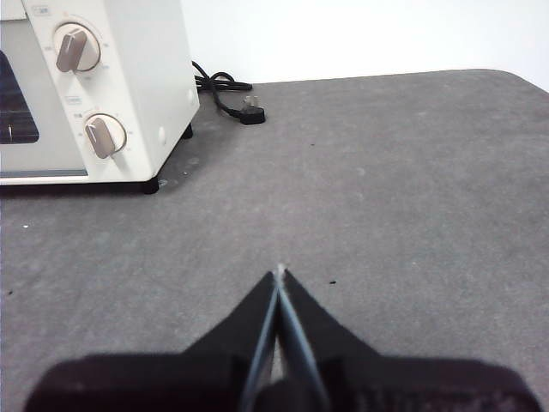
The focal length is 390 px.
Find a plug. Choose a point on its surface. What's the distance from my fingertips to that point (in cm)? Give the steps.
Where the fingertips would meet: pixel (281, 279), depth ≈ 13.4 cm
Plug: pixel (252, 115), depth ≈ 55.8 cm
Ahead = object depth - fingertip depth = 55.8 - 13.4 = 42.4 cm
Right of the fingertips ≈ -4.1 cm
Down from the fingertips ≈ -15.5 cm
Distance = √(ahead² + right² + down²) = √(42.4² + (-4.1)² + (-15.5)²) = 45.3 cm
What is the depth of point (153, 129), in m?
0.378
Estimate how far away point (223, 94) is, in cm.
67.8
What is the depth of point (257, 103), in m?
0.634
